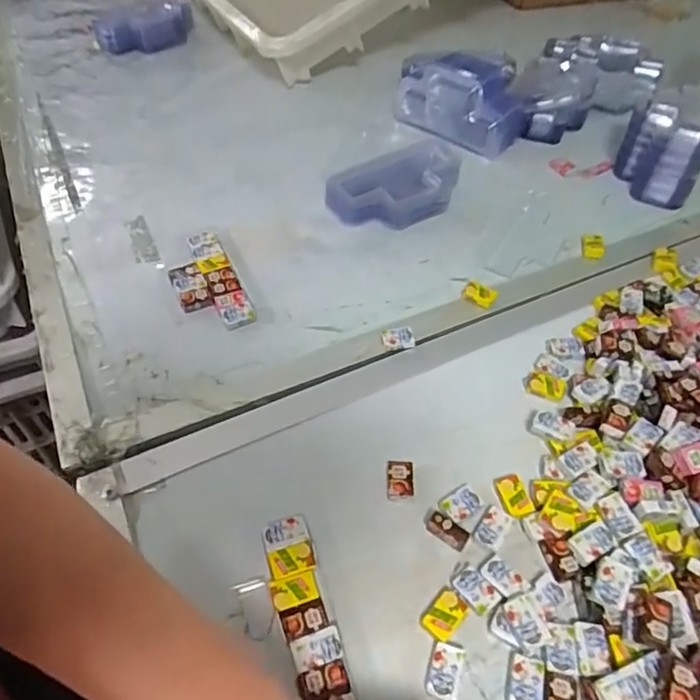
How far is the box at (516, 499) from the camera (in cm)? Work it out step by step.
Edges: (504, 475), (523, 517)
Physical size ~ 3.0 cm
Size in pixels = sqrt((523 - 504)**2 + (517 - 475)**2) = 46 px
Focal length ~ 580 px
Depth = focal length * physical size / size in pixels = 580 * 3.0 / 46 = 37.8 cm
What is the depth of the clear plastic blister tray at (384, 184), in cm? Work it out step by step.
Edges: (330, 210), (460, 160)
Physical size ~ 13.6 cm
Size in pixels = sqrt((460 - 330)**2 + (210 - 160)**2) = 139 px
Depth = focal length * physical size / size in pixels = 580 * 13.6 / 139 = 56.7 cm
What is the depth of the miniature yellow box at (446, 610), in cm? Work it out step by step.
Edges: (459, 595), (429, 634)
Physical size ~ 2.7 cm
Size in pixels = sqrt((459 - 429)**2 + (634 - 595)**2) = 49 px
Depth = focal length * physical size / size in pixels = 580 * 2.7 / 49 = 32.0 cm
